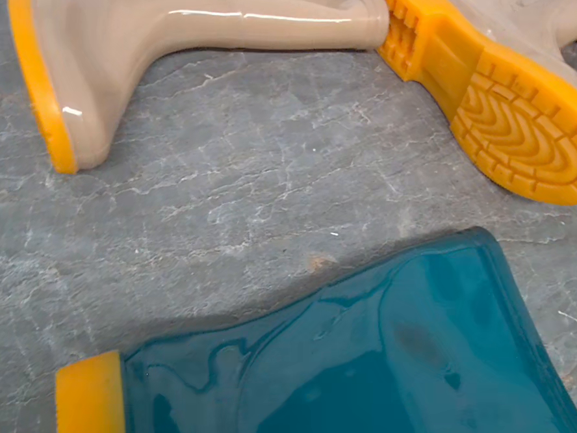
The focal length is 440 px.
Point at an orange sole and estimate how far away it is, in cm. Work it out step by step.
Position in the image: (534, 134)
Edges: (459, 142), (521, 55)
Size in pixels = √((521 − 459)² + (142 − 55)²) = 107 px
Physical size ≈ 7.6 cm
Depth = focal length × physical size / size in pixels = 440 × 7.6 / 107 = 31.3 cm
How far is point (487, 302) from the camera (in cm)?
27.9
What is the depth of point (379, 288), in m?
0.261
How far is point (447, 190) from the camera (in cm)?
34.7
